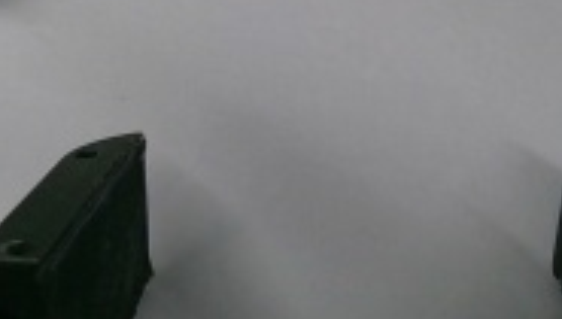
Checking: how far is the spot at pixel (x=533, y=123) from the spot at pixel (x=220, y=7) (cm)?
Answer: 6.6
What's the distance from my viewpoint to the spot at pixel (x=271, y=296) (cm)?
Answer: 10.7
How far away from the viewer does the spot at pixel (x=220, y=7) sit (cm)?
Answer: 13.6
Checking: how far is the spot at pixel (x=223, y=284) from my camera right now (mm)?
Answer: 108
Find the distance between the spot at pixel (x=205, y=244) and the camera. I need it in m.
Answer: 0.112
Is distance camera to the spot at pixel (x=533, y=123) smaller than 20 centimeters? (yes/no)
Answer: yes
